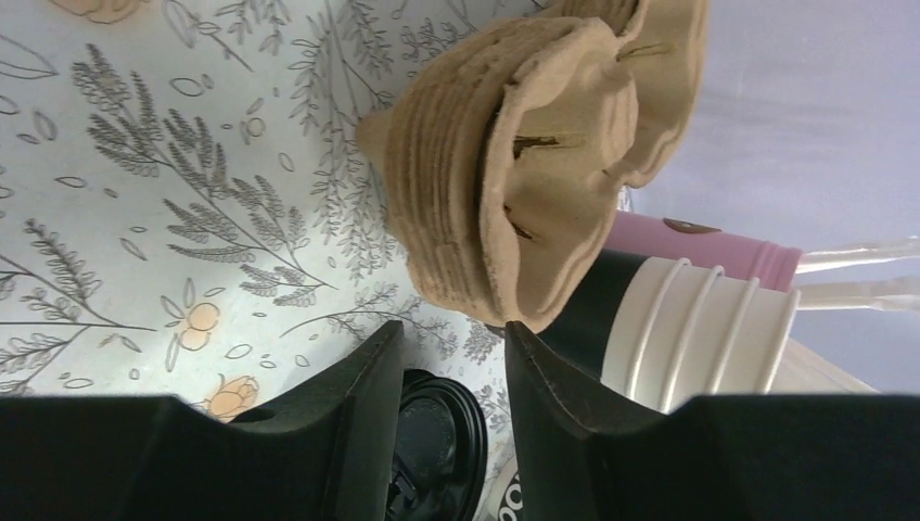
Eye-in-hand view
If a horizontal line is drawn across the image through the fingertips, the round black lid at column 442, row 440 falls below it.
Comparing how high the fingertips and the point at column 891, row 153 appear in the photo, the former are lower.
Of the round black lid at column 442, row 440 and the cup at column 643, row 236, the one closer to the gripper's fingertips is the round black lid.
